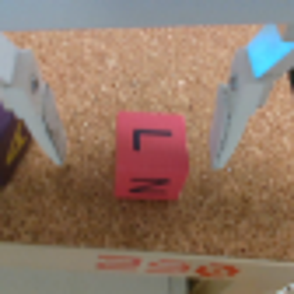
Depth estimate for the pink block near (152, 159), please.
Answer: Maybe 17.6 centimetres.
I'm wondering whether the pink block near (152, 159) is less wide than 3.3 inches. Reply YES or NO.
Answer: YES
